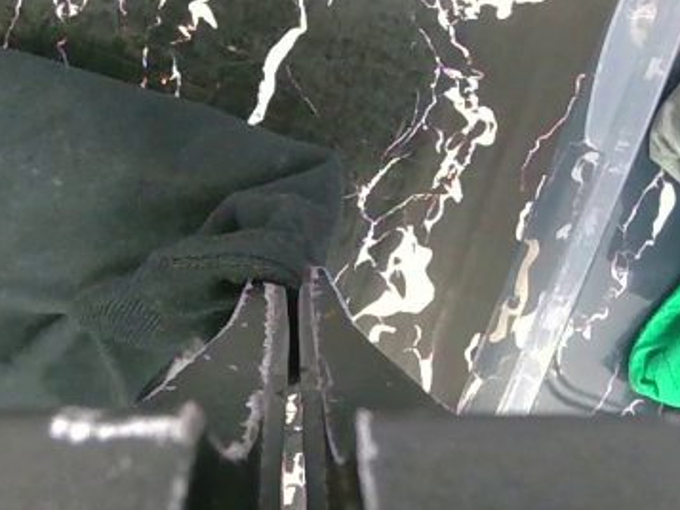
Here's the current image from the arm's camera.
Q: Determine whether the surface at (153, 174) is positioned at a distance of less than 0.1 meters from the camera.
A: No.
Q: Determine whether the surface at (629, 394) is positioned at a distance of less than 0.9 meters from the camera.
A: Yes.
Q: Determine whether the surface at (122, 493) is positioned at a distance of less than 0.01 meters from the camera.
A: No.
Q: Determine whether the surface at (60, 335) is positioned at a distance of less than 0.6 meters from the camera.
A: Yes.
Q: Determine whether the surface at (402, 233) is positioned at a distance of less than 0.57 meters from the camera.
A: Yes.
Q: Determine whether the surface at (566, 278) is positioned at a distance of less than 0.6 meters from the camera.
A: Yes.
